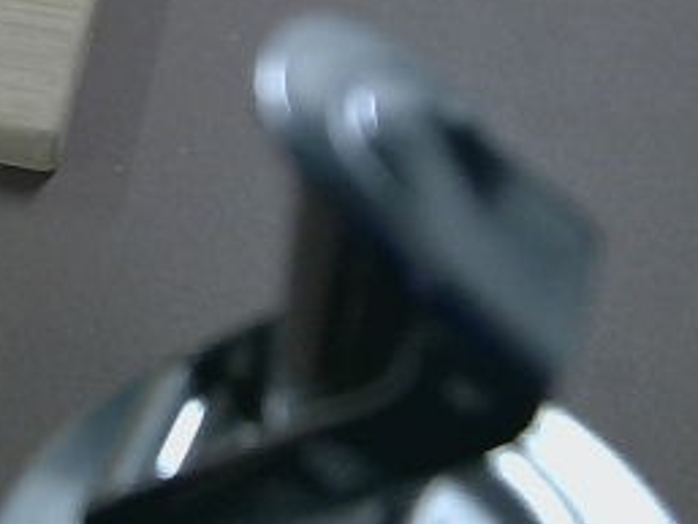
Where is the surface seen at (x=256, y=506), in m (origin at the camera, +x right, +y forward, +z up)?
(-0.013, 0.184, -0.035)

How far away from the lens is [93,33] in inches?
13.67

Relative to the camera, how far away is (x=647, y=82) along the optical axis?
0.372 meters

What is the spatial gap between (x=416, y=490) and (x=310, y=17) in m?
0.203

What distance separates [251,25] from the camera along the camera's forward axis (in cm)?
35.9

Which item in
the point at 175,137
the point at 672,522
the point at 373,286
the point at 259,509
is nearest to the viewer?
the point at 373,286

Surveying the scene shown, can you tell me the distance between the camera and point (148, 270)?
311 millimetres

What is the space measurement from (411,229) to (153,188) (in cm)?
17.8

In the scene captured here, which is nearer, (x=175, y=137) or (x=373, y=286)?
(x=373, y=286)

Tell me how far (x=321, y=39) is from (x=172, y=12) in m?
0.047

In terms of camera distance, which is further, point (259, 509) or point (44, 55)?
point (44, 55)

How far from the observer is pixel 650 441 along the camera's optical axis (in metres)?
0.311

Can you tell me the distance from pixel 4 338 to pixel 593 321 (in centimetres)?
14.5

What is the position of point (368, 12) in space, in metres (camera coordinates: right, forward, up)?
(0.006, 0.370, 0.074)

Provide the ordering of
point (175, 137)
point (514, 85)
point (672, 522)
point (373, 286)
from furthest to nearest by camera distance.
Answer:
1. point (514, 85)
2. point (175, 137)
3. point (672, 522)
4. point (373, 286)

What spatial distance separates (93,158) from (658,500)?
0.158m

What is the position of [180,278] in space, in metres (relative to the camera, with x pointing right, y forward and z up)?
(-0.042, 0.312, -0.004)

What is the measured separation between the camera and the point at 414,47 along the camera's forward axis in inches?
14.38

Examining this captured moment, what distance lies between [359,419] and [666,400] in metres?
0.168

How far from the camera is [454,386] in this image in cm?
16.0

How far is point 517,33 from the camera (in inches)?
14.75

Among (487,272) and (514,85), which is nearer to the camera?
(487,272)

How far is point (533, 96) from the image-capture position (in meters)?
0.363
